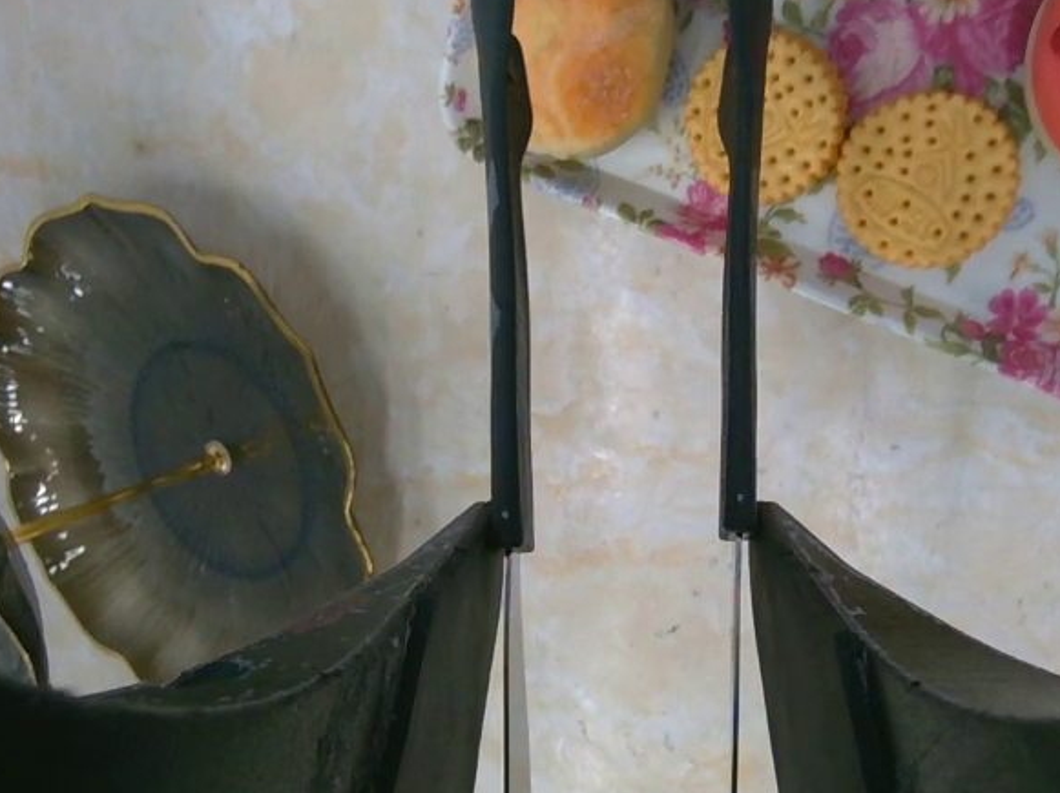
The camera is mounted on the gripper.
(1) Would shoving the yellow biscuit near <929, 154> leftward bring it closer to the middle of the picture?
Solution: yes
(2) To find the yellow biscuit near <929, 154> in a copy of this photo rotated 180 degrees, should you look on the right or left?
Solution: left
